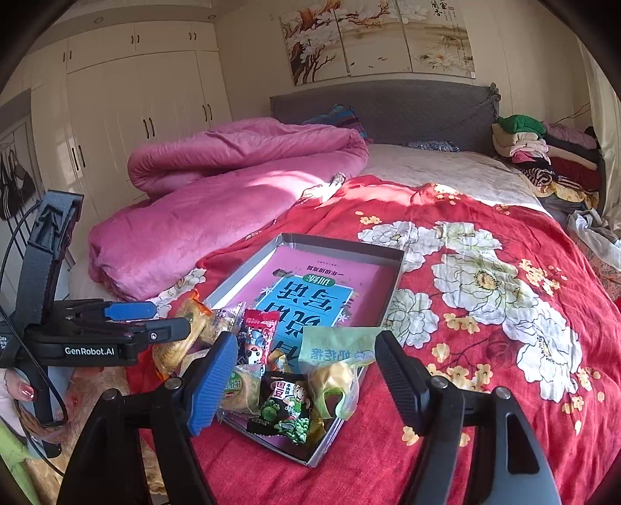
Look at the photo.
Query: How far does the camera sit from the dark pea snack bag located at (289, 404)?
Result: 169 mm.
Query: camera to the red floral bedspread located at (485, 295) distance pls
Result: 262 mm.
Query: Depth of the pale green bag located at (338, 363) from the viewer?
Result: 185 mm.
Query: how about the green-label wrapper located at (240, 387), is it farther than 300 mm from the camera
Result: No.
